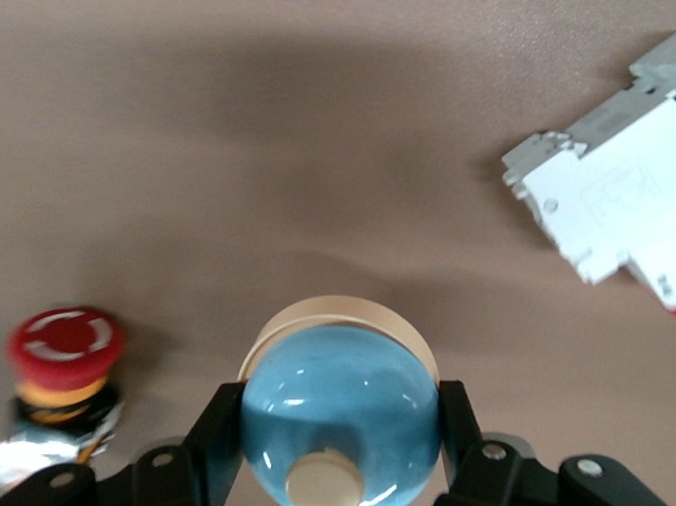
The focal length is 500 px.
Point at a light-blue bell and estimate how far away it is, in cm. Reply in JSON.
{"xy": [340, 428], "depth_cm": 12.7}
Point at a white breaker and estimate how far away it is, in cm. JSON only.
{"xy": [658, 186], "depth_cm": 14.9}
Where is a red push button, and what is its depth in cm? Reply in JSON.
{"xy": [66, 348], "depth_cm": 19.0}
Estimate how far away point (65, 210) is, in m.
0.20
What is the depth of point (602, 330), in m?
0.20
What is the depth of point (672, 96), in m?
0.14
